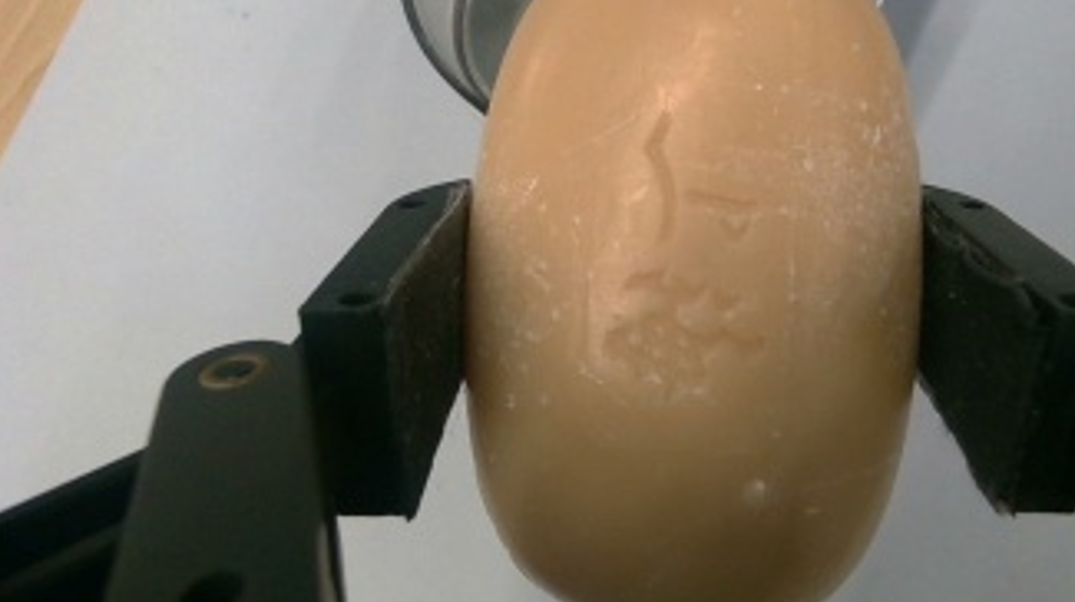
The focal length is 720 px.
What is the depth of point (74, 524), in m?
0.065
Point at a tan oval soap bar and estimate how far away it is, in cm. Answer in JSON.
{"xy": [692, 243], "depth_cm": 7.9}
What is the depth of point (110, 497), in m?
0.067
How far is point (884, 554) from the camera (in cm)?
16.5
